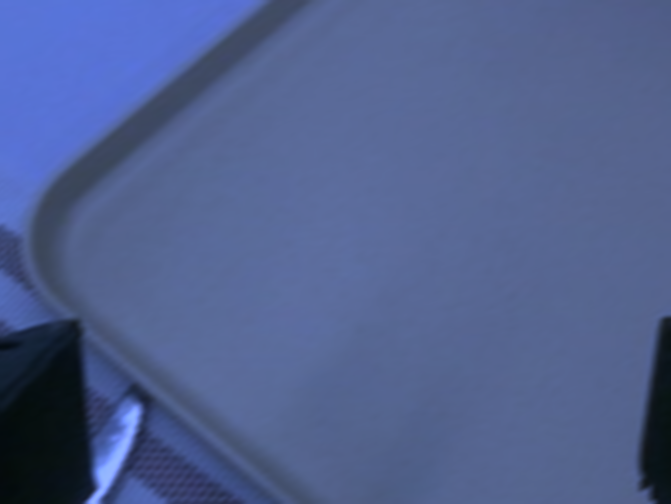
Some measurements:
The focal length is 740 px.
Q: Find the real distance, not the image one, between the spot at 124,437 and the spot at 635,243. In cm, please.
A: ~16.0 centimetres
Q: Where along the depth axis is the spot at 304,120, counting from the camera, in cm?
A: ~25.2 centimetres
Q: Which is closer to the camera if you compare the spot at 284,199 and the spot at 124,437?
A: The spot at 124,437
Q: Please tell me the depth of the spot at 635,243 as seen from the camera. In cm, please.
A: ~22.9 centimetres
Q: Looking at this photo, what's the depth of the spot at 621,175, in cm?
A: ~24.3 centimetres
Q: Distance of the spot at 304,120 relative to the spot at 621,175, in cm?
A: ~10.5 centimetres
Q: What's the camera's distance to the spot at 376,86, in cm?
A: ~26.2 centimetres
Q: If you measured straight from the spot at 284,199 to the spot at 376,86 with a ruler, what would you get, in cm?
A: ~5.7 centimetres
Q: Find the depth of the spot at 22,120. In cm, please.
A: ~25.9 centimetres
